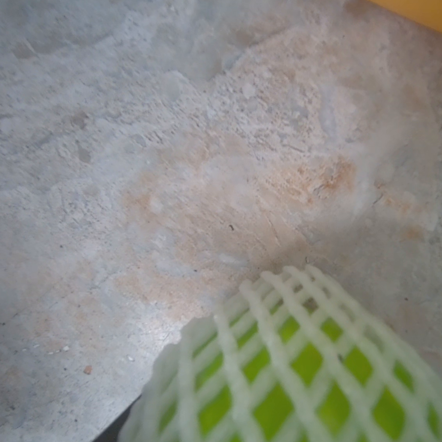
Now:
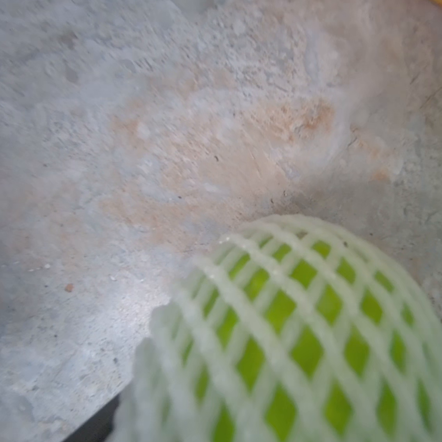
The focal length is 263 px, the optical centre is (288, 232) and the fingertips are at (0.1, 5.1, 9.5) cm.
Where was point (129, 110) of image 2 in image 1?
[141, 185]
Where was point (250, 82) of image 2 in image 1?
[263, 145]
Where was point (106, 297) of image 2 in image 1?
[124, 379]
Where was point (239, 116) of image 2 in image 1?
[254, 181]
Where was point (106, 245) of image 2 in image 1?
[123, 325]
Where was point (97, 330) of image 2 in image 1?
[116, 413]
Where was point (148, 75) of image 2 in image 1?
[158, 148]
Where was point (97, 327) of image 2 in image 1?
[117, 411]
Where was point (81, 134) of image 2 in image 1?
[95, 212]
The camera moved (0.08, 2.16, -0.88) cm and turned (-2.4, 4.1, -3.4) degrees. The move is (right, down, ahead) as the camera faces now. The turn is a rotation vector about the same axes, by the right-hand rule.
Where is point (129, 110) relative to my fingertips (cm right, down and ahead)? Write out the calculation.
In image 1: (141, 185)
Lens distortion: small
Corrected for the turn = (141, 185) rotated by (2.4, -4.1, 3.4) degrees = (117, 161)
Shift in y = 161 - 110 = 51 px
Pixels from centre = 161 - 232 = -71 px
Depth = (focal length * move down - pixels from centre * move ahead) / shift = (263 * 2.16 - (-71) * (-0.88)) / 51 = (568.08 - 62.48) / 51 = 505.6 / 51 = 9.9 cm
Right of the camera: about -6.0 cm
Down from the camera: about -4.3 cm
From the fingertips = (right, down, depth) - fingertips = (-6.0, -4.3, 9.9) - (0.1, 5.1, 9.5) = (-6.1, -9.4, 0.4) cm
If I closed now, would that point be between the fingertips? no
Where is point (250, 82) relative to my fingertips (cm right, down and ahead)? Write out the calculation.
In image 1: (263, 145)
Lens distortion: small, but non-square pixels can throw off triangulation
Depth by eye: about 10.9 cm
Right of the camera: about -1.6 cm
Down from the camera: about -5.8 cm
From the fingertips = (right, down, depth) - fingertips = (-1.6, -5.8, 10.9) - (0.1, 5.1, 9.5) = (-1.7, -10.9, 1.4) cm
If I closed now, would that point be between the fingertips? no
